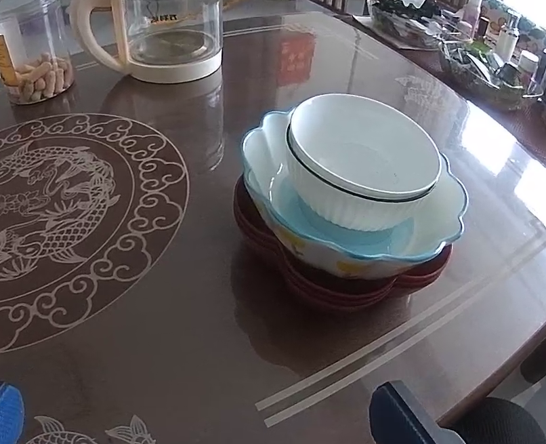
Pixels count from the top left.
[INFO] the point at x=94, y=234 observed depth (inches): 13.4
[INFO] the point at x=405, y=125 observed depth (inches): 12.1
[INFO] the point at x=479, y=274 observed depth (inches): 14.1
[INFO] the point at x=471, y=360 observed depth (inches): 11.7
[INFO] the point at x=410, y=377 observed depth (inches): 11.2
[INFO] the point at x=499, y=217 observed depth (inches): 16.4
